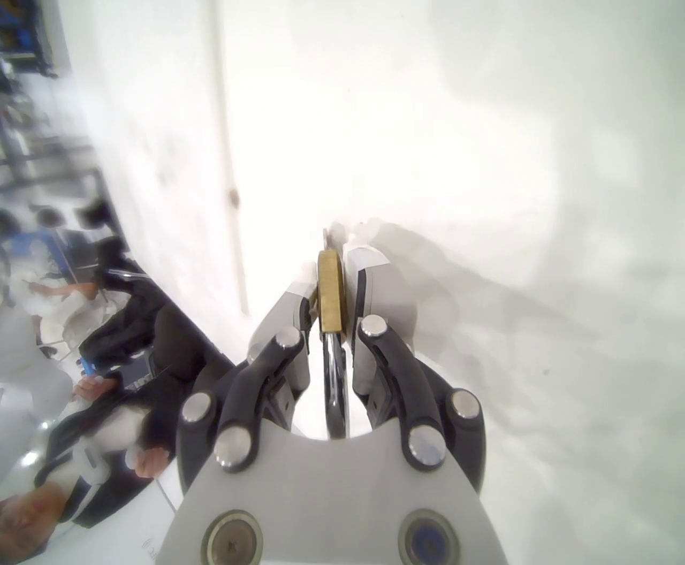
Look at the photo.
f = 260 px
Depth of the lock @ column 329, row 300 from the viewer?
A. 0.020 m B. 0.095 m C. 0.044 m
B. 0.095 m
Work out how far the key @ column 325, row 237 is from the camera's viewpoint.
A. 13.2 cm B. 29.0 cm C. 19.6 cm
A. 13.2 cm
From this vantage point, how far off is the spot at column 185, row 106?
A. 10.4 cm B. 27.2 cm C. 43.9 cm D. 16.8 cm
D. 16.8 cm
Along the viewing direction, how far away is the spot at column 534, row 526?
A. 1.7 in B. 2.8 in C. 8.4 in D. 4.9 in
D. 4.9 in
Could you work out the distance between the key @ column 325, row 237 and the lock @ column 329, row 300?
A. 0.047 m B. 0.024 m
A. 0.047 m
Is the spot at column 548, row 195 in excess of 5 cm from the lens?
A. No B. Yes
B. Yes
